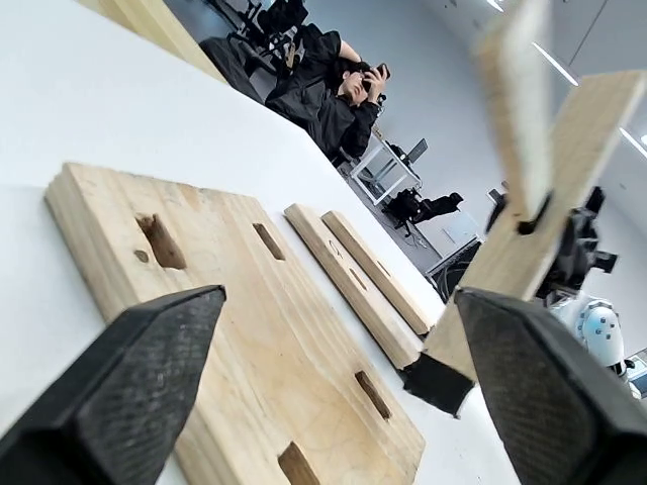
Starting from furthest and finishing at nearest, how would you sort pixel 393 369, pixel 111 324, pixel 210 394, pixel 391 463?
pixel 393 369
pixel 391 463
pixel 210 394
pixel 111 324

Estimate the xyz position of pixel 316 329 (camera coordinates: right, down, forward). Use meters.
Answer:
(-0.010, 0.045, 0.210)

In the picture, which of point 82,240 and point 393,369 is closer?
point 82,240

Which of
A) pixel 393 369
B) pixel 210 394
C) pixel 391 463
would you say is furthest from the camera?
pixel 393 369

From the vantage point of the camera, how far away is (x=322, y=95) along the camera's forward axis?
4.504 feet

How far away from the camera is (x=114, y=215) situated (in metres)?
0.144

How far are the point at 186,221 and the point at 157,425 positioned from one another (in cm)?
14.0

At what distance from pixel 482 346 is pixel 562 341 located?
0.024 meters

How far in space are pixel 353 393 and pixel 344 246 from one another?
0.259 meters

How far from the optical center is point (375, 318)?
0.324 metres

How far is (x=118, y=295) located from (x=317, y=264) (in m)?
0.229

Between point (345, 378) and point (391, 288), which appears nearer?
point (345, 378)

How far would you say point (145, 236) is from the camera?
160 millimetres

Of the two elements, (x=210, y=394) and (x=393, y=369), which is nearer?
(x=210, y=394)

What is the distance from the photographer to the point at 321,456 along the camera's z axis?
142 millimetres

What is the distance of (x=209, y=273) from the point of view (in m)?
0.169

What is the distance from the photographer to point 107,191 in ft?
0.490

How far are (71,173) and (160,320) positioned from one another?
0.127 meters

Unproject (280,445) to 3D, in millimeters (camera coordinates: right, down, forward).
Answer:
(-22, 76, 128)

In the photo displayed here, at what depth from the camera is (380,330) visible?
321mm

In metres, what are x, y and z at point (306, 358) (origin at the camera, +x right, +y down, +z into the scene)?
(-0.015, 0.056, 0.183)

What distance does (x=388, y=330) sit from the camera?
31.9 centimetres

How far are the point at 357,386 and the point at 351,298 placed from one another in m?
0.135
